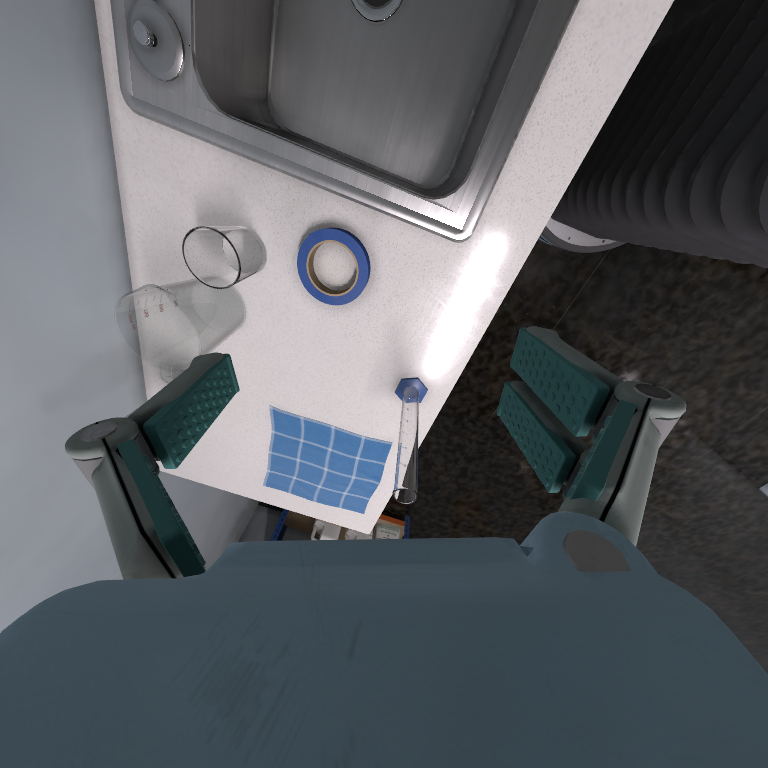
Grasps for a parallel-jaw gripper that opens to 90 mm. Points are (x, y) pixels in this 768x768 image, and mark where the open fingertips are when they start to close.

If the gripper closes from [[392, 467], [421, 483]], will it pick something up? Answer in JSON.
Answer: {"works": true}

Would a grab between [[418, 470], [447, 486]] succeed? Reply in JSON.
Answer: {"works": false, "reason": "finger_hits_object"}

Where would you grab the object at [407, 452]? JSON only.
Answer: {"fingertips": [[386, 473], [426, 476]]}

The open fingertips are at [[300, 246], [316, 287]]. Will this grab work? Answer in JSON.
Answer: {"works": false, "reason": "finger_hits_object"}

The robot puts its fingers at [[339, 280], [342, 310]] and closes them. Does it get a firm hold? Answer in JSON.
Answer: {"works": true}

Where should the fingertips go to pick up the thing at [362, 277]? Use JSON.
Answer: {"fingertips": [[309, 227], [326, 252]]}

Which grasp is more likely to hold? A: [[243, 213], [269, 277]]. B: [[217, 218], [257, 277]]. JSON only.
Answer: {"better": "B", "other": "slips"}

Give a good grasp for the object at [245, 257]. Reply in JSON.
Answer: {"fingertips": [[226, 219], [254, 281]]}

